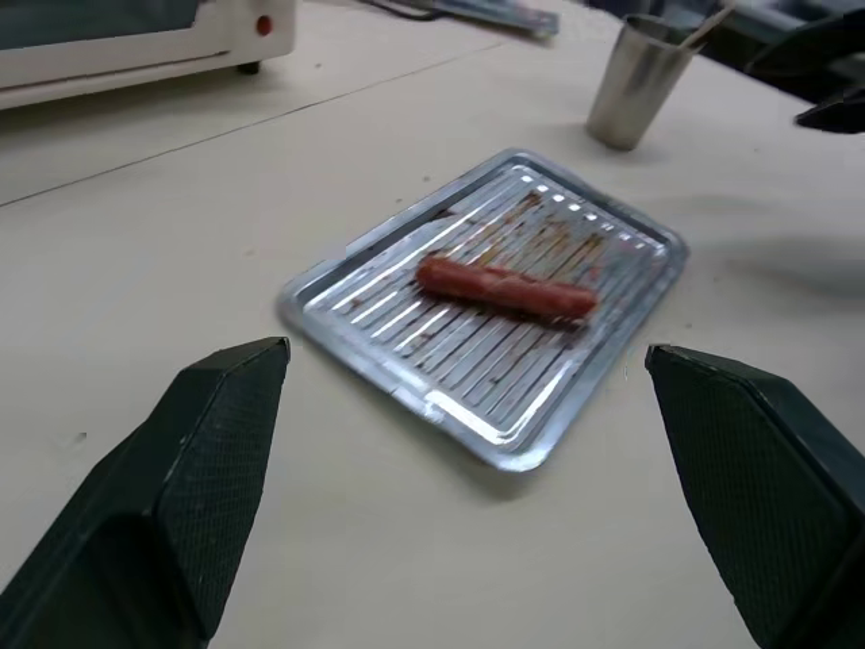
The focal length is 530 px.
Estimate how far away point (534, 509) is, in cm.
19.7
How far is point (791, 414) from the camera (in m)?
0.068
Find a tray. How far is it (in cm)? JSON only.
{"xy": [500, 379], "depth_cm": 23.9}
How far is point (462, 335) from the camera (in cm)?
25.5
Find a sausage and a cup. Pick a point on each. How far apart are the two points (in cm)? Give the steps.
Sausage: at (491, 284), depth ≈ 27.0 cm
Cup: at (646, 64), depth ≈ 40.5 cm
Gap across the image ≈ 22.7 cm
Depth gap = 40.5 − 27.0 = 13.5 cm
Total distance = √(gap across the image² + depth gap²) = √(22.7² + 13.5²) = 26.4 cm
